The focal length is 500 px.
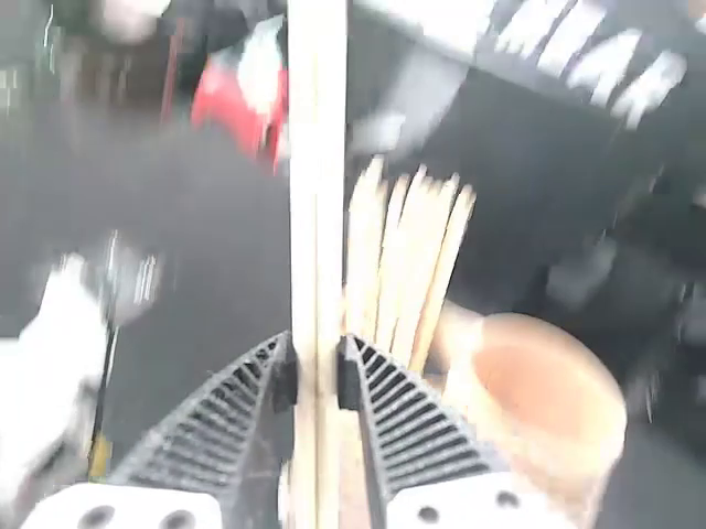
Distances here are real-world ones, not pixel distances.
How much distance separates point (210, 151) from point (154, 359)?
1.188 ft

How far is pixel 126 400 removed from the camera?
1.165 feet

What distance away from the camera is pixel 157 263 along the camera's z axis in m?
0.479

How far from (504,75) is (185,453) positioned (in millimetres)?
740

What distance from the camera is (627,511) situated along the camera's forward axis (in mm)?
380

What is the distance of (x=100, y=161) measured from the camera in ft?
1.954

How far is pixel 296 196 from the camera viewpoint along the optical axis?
0.371 feet

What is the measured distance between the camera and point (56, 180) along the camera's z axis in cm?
55.0

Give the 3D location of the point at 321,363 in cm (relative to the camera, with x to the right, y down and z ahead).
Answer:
(-0.6, 2.7, 12.8)

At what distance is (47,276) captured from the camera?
0.436 metres

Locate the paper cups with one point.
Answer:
(541, 398)

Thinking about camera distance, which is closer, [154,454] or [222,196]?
[154,454]

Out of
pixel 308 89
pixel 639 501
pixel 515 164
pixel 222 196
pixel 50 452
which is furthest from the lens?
pixel 515 164

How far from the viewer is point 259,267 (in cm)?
50.7

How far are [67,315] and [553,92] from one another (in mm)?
656

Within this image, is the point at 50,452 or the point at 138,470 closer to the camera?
the point at 138,470

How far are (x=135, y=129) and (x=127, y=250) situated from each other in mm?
264

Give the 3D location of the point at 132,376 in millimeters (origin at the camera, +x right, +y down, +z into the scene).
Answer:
(-158, 88, 371)
